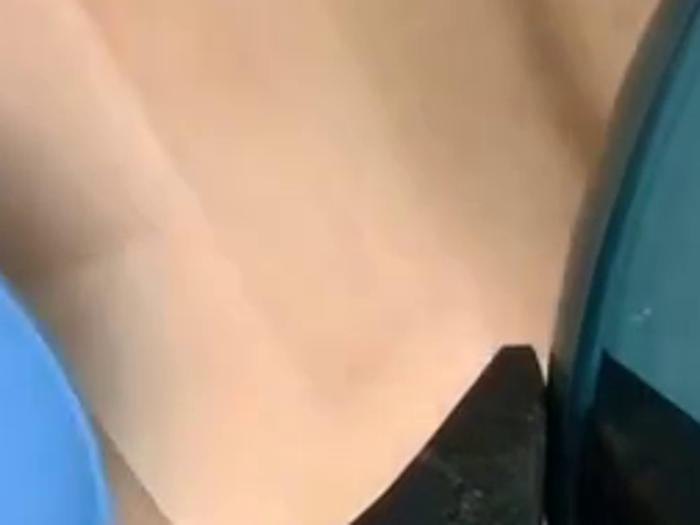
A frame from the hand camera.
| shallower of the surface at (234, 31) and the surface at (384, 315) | surface at (234, 31) |
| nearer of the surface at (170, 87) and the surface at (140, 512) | surface at (170, 87) |
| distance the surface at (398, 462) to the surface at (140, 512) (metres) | 0.067 |
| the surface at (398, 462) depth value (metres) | 0.248 |
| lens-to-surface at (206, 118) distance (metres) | 0.206 |
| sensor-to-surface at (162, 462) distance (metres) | 0.236 |
